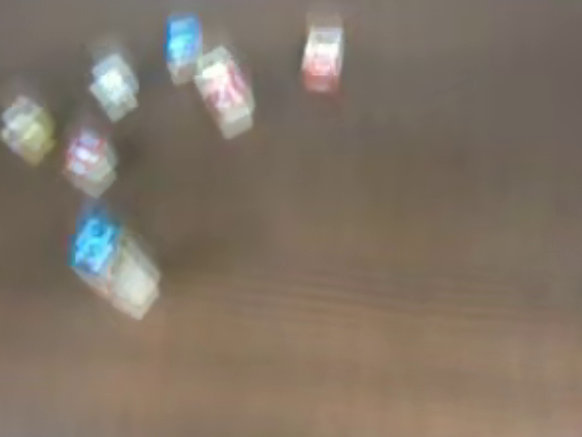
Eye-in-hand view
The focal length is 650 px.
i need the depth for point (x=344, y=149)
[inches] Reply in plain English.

It's about 22.7 inches away.

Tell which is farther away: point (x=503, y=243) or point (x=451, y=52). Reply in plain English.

Point (x=451, y=52) is more distant.

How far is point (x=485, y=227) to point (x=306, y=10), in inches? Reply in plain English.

Close to 11.8 inches.

